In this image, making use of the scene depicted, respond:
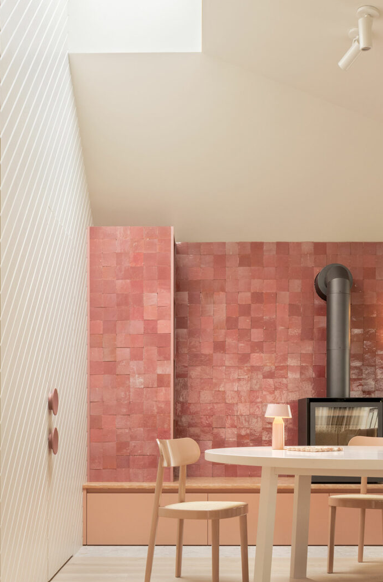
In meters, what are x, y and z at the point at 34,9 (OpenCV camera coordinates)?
(-0.82, -1.48, 3.44)

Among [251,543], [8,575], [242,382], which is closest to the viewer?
[8,575]

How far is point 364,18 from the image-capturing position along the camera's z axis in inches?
132

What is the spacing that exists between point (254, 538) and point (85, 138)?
3.18 meters

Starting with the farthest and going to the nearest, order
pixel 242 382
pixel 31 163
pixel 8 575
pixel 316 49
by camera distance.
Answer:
pixel 242 382, pixel 316 49, pixel 31 163, pixel 8 575

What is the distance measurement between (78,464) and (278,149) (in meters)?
2.71

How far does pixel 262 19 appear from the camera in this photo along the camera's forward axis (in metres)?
3.82

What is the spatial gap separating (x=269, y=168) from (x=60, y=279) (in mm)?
1894

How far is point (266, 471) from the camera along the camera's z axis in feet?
9.81

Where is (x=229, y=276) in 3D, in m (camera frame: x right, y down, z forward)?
(0.33, -0.12, 5.58)

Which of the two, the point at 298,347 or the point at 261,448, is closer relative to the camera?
the point at 261,448

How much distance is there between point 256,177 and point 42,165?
77.8 inches

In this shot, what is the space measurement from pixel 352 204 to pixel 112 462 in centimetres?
279

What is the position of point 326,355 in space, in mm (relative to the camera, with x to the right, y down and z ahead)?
(1135, 539, 5403)

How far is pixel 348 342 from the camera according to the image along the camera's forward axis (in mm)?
5182

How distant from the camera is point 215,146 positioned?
15.8ft

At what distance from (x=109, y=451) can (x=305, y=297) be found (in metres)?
2.08

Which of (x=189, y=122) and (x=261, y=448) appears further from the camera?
(x=189, y=122)

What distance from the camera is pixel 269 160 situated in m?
4.89

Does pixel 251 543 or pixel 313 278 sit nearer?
pixel 251 543

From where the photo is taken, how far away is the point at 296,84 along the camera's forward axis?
4359 millimetres

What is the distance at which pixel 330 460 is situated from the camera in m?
2.58

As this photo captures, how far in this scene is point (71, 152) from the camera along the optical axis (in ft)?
14.6
